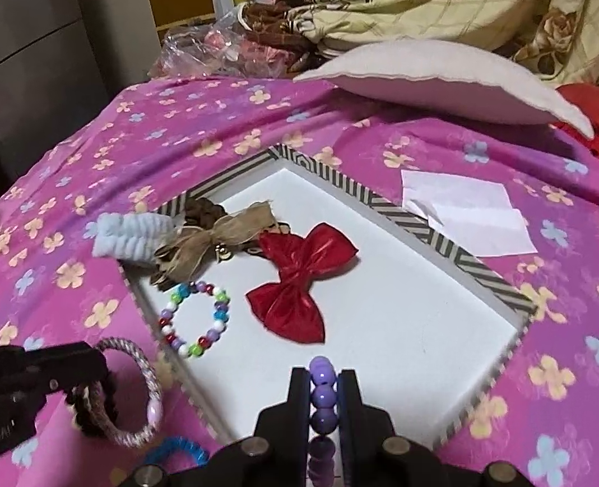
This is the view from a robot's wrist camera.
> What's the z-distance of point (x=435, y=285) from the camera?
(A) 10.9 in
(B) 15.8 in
A
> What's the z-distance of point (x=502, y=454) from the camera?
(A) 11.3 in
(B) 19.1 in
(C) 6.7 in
C
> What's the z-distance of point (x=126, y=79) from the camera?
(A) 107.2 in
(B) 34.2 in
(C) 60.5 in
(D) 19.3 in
C
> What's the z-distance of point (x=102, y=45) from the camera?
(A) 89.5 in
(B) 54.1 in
B
